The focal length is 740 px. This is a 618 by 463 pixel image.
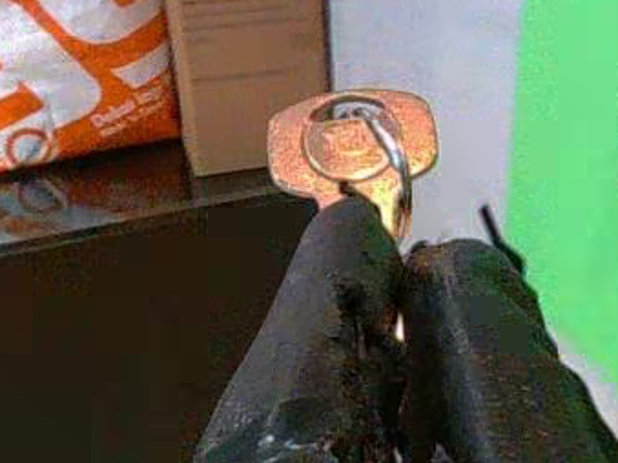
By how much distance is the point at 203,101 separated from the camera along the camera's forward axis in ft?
2.661

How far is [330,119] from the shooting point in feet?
0.401

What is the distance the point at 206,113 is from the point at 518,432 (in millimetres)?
781

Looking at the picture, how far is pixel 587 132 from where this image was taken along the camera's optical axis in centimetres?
43.3

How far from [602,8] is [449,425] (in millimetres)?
394

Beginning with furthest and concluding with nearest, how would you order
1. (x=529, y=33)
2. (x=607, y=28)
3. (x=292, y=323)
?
(x=529, y=33), (x=607, y=28), (x=292, y=323)

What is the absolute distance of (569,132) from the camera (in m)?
0.450

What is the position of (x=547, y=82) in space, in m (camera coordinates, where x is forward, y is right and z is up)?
(0.462, 0.153, 0.095)

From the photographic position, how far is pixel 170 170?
2.838 feet

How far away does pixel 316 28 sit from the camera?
2.657 feet

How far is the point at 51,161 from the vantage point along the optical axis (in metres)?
0.889

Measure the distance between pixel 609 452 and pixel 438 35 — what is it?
0.561 m

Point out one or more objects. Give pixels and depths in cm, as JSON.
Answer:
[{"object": "brass key", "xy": [354, 144], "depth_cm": 11.7}]

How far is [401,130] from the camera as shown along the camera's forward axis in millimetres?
120

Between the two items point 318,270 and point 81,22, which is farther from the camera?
point 81,22

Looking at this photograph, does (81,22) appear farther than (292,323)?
Yes

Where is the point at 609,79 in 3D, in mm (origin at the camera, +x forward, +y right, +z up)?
(406, 170, 86)
